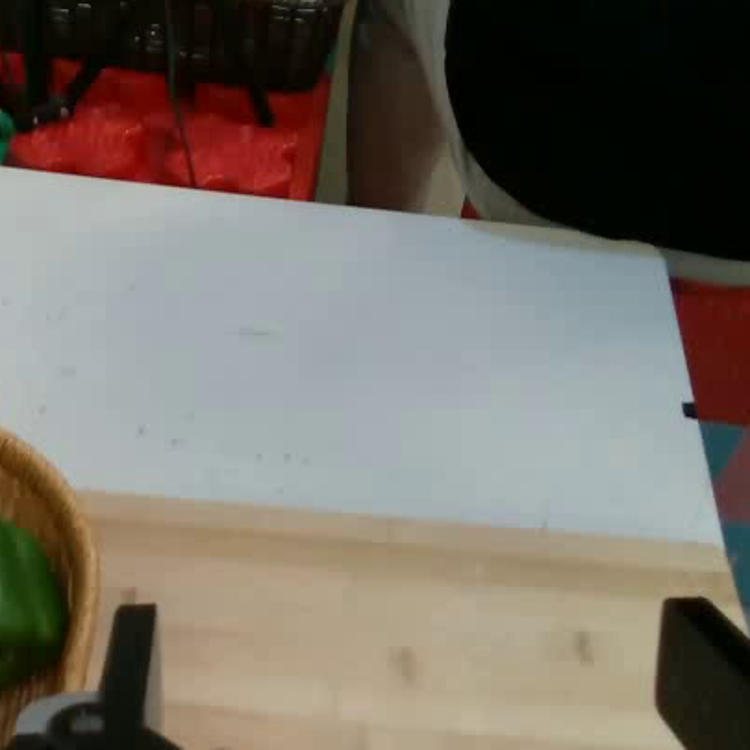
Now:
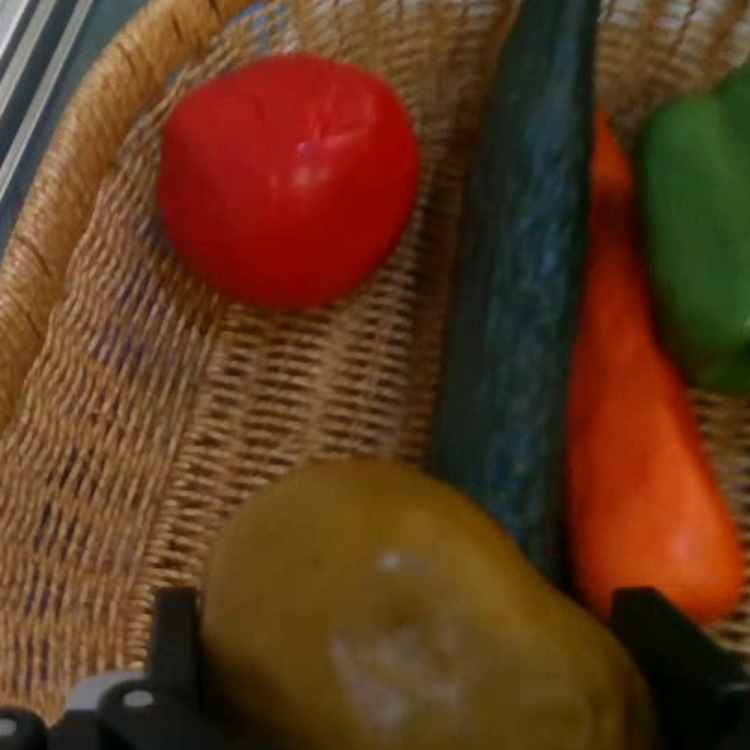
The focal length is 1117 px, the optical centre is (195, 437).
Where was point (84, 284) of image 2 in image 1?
out of view
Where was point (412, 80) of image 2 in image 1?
out of view
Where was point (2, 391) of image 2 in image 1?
out of view
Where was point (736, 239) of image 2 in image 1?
out of view
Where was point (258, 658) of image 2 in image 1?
out of view
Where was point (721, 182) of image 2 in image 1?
out of view
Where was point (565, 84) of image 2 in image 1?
out of view
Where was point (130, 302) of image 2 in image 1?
out of view
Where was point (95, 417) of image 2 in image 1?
out of view
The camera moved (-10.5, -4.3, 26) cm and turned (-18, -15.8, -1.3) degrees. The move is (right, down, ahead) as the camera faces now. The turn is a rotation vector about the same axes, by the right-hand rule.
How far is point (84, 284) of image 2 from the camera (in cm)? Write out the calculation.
Same point in image 1: out of view, so can't triangulate
Estimated depth ≈ 34.9 cm
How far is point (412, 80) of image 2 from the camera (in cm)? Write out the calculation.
Same point in image 1: out of view, so can't triangulate
Estimated depth ≈ 37.0 cm
